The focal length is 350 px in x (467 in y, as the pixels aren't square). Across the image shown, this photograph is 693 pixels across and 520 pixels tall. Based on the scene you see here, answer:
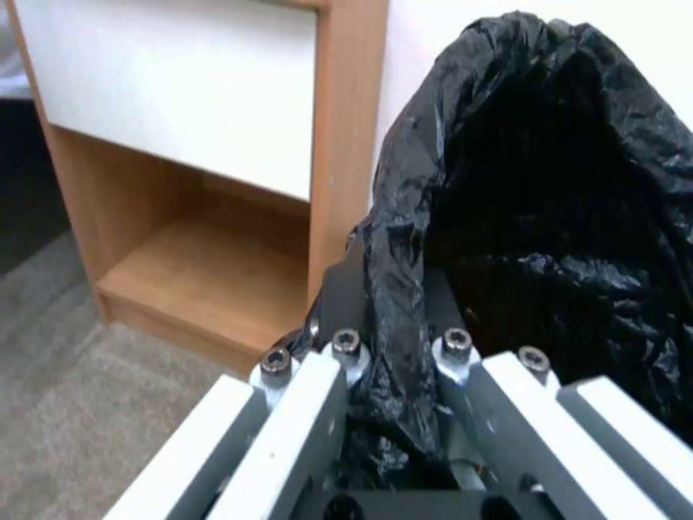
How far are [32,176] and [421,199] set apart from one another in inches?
43.72

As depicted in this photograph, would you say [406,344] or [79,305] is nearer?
[406,344]

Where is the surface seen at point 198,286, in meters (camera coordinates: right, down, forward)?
(-0.251, 0.034, 0.597)

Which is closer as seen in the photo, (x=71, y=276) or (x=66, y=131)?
(x=66, y=131)

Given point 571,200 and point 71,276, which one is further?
point 71,276

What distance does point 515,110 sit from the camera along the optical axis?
0.152 m

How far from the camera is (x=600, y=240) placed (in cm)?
17.6

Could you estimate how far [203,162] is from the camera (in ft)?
1.332

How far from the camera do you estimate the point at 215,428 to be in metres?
0.074

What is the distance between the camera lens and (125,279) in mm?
587

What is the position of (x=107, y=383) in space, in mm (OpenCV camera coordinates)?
(-368, 142, 536)

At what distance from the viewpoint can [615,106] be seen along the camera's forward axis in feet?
0.487

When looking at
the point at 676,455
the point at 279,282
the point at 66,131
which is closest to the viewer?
the point at 676,455

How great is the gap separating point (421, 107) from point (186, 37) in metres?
0.314

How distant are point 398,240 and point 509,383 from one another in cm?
4.2

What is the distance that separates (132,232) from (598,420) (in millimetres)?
701

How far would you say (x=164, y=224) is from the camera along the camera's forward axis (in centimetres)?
69.2

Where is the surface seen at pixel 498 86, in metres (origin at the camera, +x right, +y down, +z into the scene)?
(0.057, -0.049, 0.132)

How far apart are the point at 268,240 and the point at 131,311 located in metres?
0.254

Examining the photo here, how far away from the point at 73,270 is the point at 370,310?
79.3 cm

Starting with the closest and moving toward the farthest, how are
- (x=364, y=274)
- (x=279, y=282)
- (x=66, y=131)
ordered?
(x=364, y=274)
(x=66, y=131)
(x=279, y=282)

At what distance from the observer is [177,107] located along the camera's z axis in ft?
1.256

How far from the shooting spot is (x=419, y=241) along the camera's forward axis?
10.7 cm
